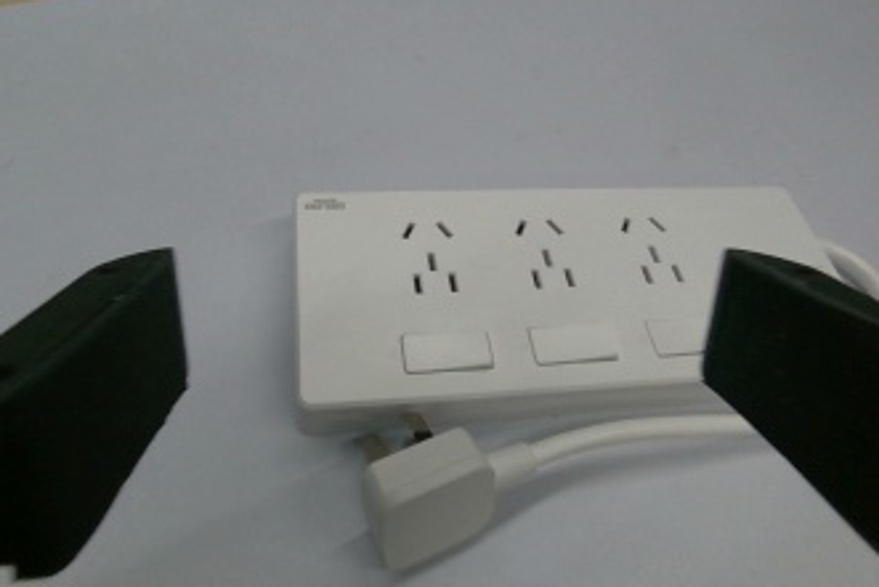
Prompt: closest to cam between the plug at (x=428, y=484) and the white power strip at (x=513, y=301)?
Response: the plug

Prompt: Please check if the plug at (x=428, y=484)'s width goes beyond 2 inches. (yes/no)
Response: no

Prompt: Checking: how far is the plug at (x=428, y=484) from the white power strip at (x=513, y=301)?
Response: 7.4 centimetres

